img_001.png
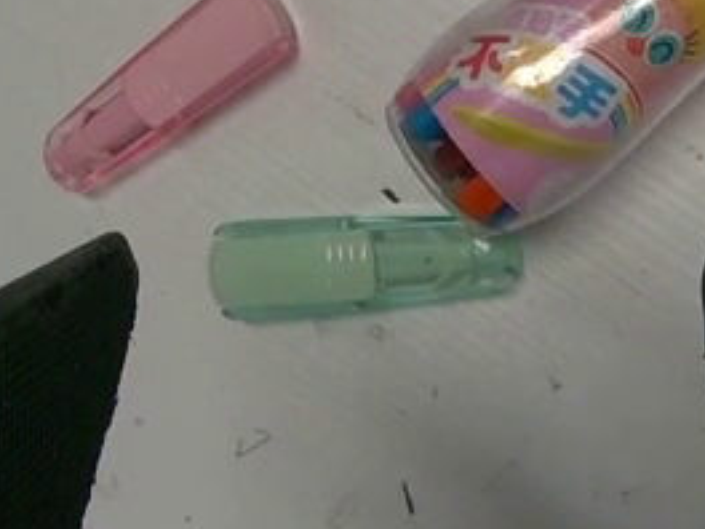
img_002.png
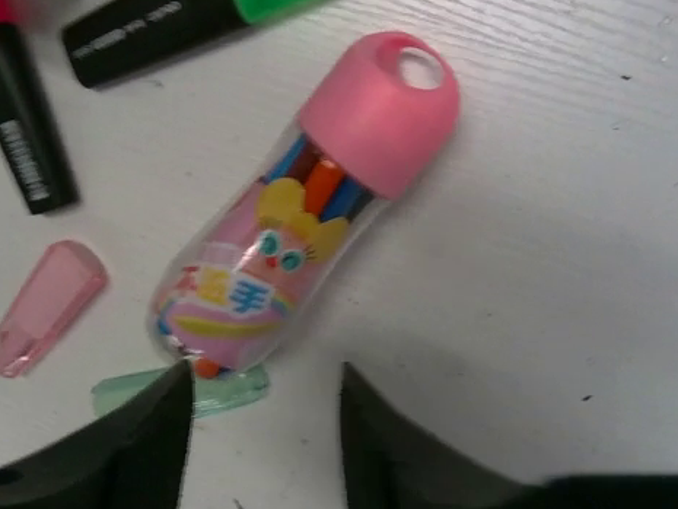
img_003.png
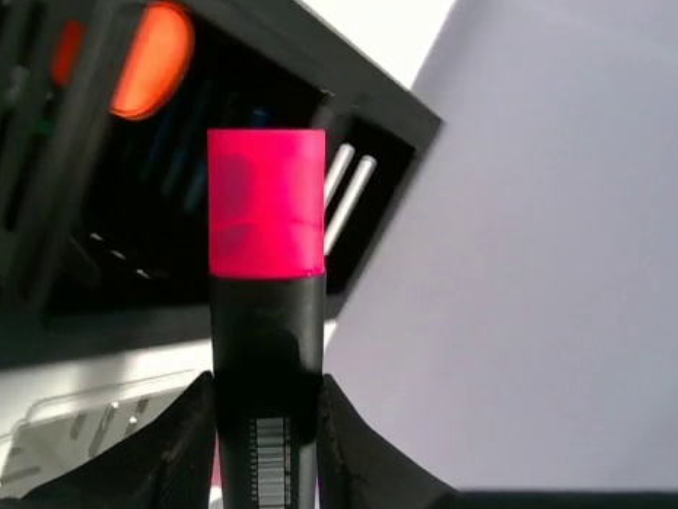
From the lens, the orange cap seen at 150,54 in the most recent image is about 12.0 centimeters away.
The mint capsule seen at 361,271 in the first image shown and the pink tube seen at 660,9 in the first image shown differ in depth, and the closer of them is the pink tube.
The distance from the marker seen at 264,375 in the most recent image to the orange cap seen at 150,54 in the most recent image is 7.4 centimeters.
